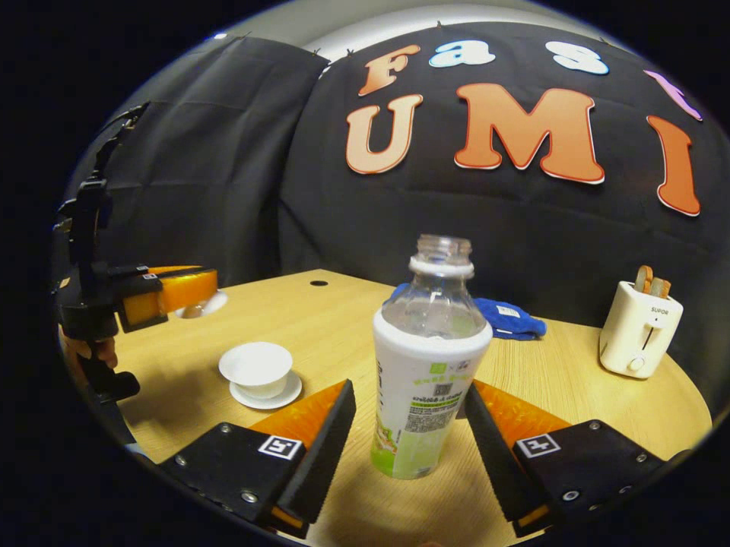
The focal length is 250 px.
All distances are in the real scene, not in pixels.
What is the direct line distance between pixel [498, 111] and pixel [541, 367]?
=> Around 67.0 centimetres.
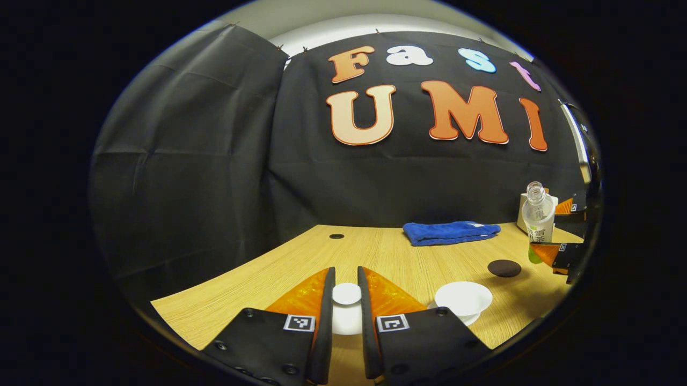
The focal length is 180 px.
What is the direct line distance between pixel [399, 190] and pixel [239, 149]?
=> Around 71.9 centimetres.
